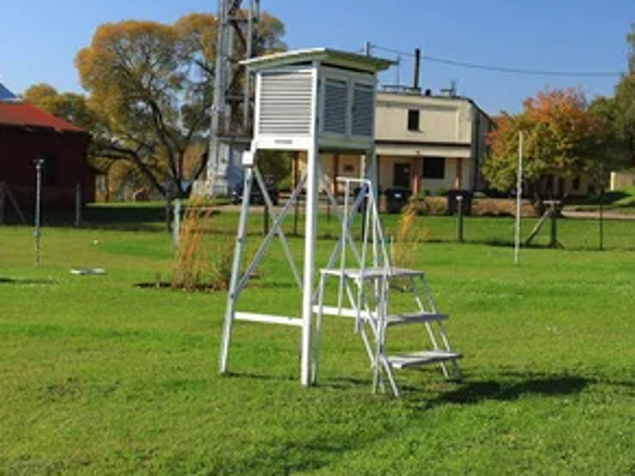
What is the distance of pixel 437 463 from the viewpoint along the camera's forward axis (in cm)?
686

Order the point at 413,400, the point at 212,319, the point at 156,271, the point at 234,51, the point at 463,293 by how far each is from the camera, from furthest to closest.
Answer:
the point at 234,51 → the point at 156,271 → the point at 463,293 → the point at 212,319 → the point at 413,400

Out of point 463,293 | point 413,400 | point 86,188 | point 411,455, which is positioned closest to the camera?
point 411,455

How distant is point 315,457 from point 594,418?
2241mm

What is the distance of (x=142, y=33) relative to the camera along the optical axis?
66062 mm

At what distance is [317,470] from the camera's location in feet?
22.0

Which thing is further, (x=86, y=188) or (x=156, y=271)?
(x=86, y=188)

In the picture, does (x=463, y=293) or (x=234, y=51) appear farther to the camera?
(x=234, y=51)

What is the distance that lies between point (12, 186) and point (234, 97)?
17.0 m

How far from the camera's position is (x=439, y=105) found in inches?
2514

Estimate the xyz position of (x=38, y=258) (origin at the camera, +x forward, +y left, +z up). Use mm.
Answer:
(24226, 5816, -431)

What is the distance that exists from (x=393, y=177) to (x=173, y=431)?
58.0 meters

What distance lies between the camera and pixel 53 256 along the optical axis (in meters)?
25.8

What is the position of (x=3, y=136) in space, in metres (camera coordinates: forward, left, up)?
(45.95, 12.41, 4.01)

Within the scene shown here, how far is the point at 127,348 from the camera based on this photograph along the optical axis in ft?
36.6

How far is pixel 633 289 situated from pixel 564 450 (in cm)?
1092

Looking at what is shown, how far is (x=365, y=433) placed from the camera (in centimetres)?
767

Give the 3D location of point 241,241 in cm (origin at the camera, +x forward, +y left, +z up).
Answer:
(993, 65, -3)

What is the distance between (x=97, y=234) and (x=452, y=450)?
93.0 feet

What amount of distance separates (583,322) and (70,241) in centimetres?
2034

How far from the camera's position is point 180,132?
221 ft

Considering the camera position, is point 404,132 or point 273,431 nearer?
point 273,431

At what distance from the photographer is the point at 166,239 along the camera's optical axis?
32907 mm
